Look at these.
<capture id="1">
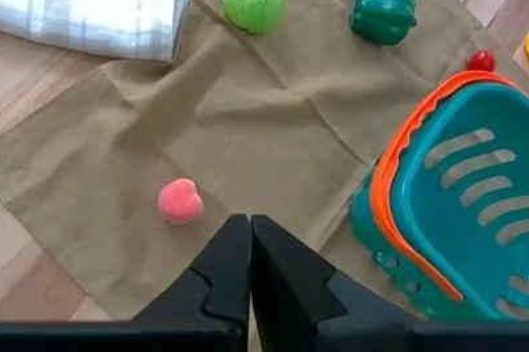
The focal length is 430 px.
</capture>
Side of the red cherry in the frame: right.
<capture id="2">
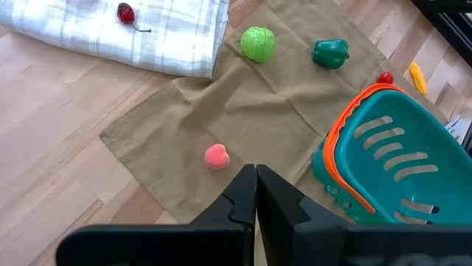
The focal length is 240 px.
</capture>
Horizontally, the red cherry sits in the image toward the right.
